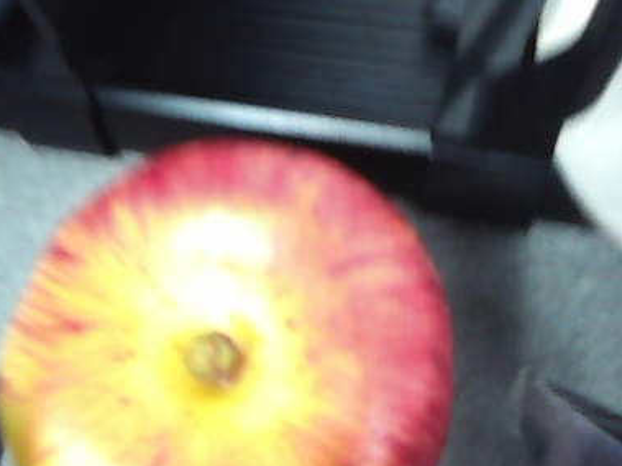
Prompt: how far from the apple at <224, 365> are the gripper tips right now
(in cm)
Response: Around 3.7 cm, I'd say.

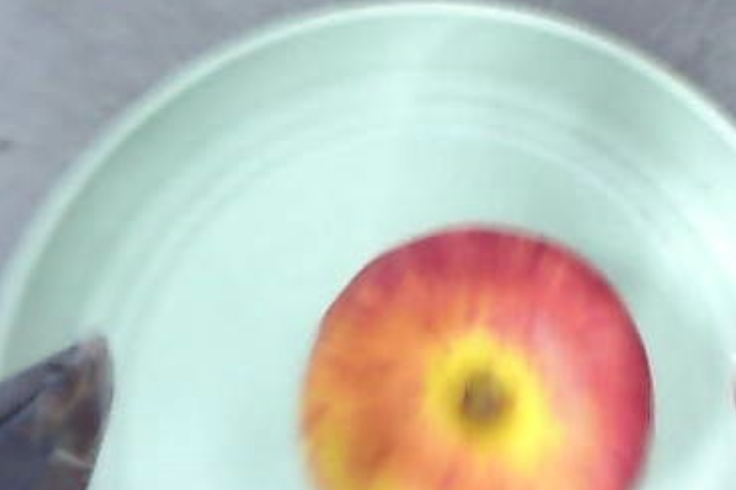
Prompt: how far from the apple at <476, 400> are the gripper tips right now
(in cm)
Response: Around 2.6 cm, I'd say.

